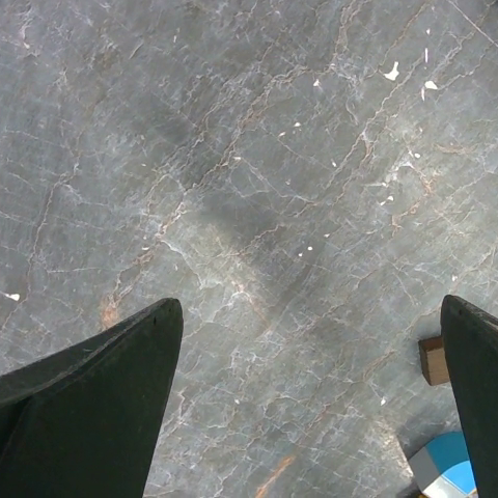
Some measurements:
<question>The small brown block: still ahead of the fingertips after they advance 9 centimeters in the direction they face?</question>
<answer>nope</answer>
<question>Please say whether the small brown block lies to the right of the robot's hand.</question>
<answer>yep</answer>
